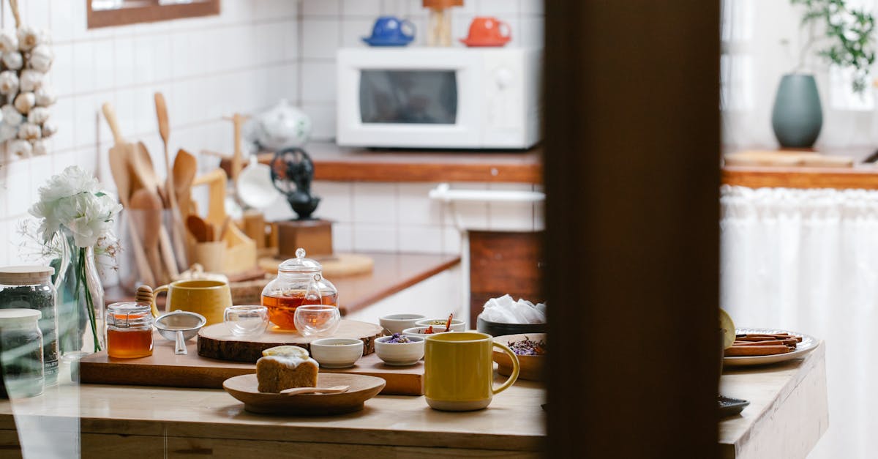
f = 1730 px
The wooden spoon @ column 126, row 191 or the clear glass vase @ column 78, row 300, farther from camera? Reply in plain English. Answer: I think the wooden spoon.
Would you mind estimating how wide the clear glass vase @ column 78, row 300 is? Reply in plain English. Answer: roughly 0.06 metres
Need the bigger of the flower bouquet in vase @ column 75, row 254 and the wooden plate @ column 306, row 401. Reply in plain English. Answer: It's the flower bouquet in vase.
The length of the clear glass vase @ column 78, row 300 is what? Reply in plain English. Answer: Roughly 0.17 metres.
